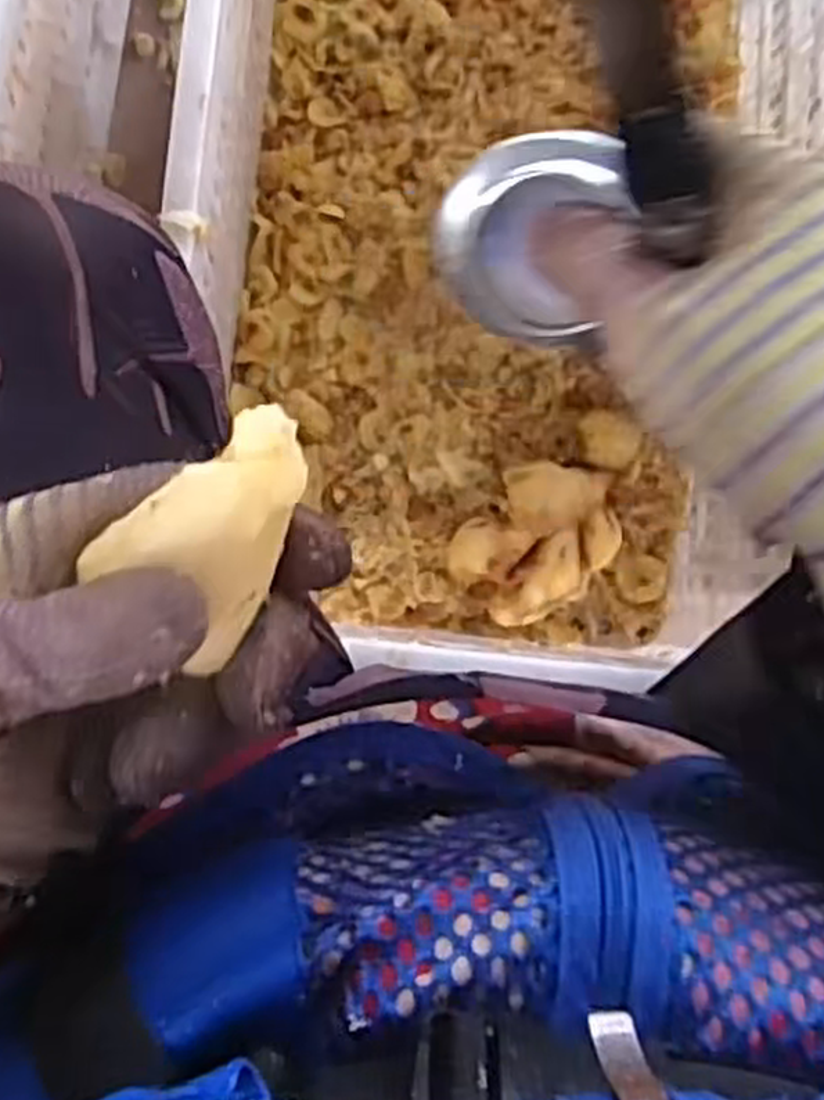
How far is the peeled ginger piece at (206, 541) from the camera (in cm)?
24.7
